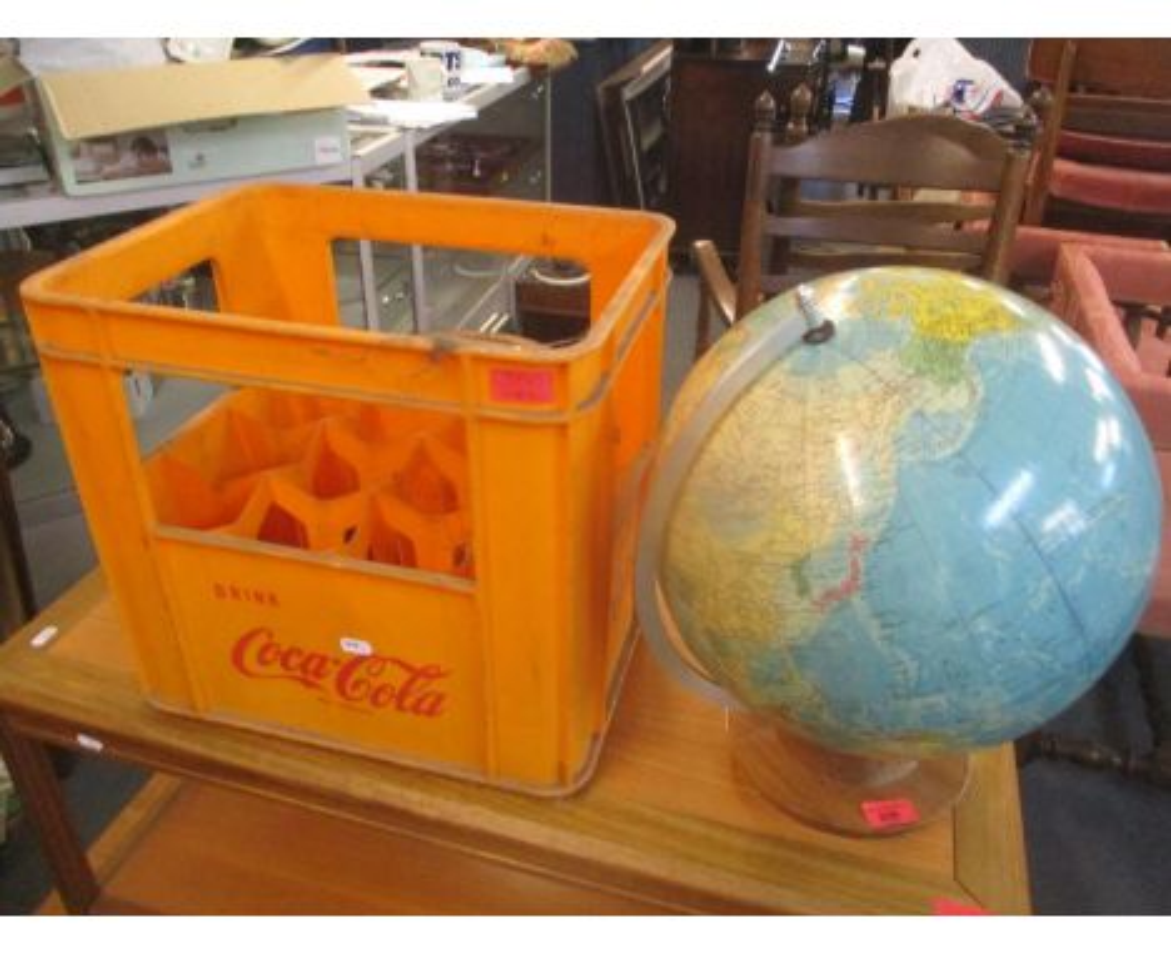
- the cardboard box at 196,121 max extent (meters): 0.36
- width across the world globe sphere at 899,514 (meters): 0.30
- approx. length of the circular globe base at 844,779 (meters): 0.15
